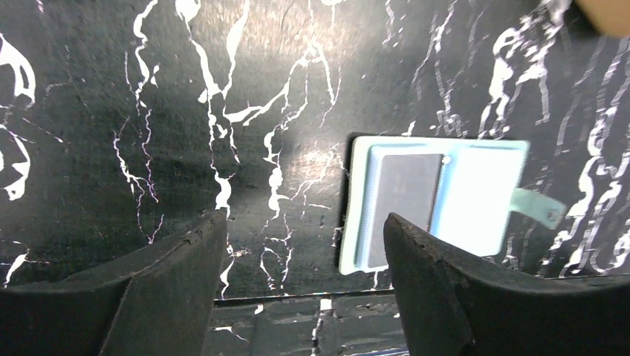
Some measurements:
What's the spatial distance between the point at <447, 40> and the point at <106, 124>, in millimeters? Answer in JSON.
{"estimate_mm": 219}
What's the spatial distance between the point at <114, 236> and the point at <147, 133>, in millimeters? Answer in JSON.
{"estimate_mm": 65}
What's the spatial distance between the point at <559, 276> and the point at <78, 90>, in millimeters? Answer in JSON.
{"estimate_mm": 454}
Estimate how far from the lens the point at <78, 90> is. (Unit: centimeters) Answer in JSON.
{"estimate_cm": 16.2}
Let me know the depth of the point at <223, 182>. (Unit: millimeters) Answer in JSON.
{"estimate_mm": 199}
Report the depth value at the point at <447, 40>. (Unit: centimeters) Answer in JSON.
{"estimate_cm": 21.8}
